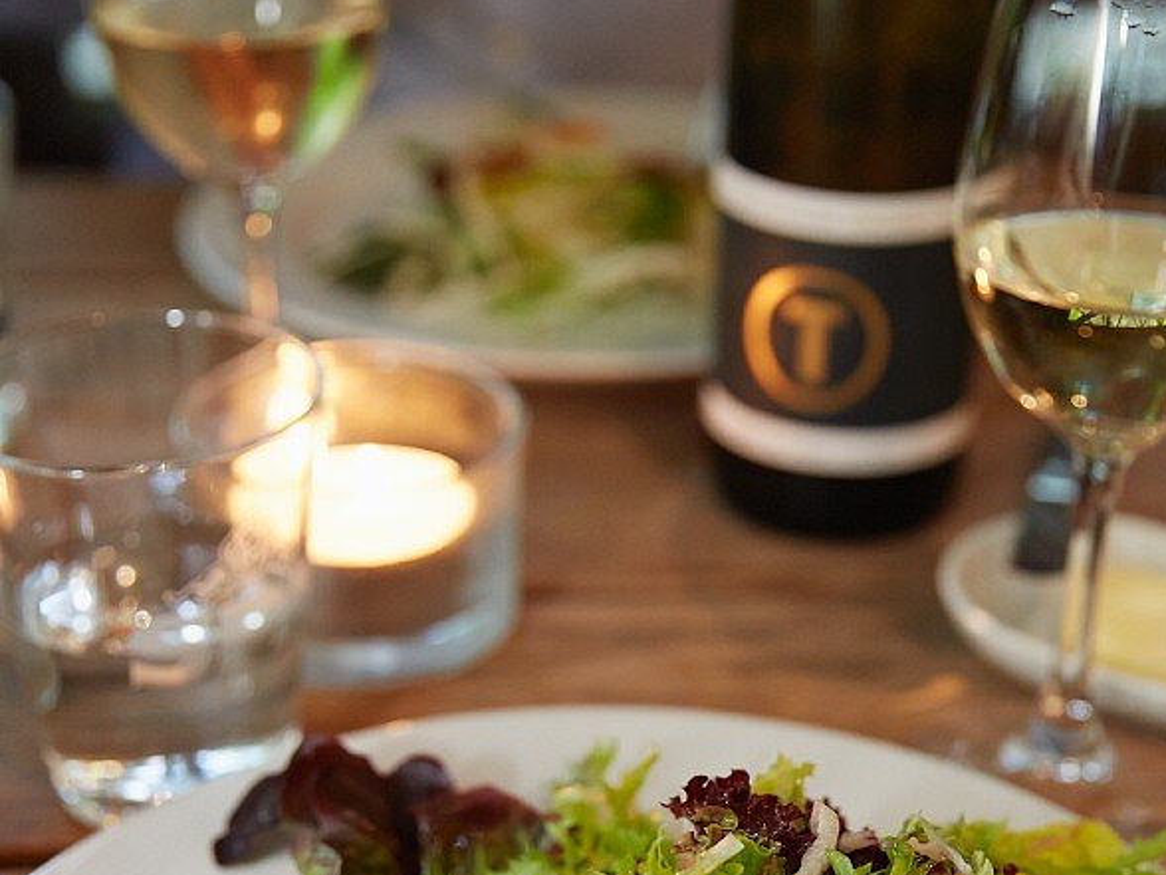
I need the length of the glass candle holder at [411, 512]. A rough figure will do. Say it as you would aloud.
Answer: Three inches.
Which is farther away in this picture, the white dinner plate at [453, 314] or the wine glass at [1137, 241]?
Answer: The white dinner plate.
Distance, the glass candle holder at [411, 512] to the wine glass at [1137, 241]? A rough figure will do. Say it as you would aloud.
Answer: Eight inches.
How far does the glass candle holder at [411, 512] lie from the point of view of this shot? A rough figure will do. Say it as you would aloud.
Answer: Twenty-nine inches.
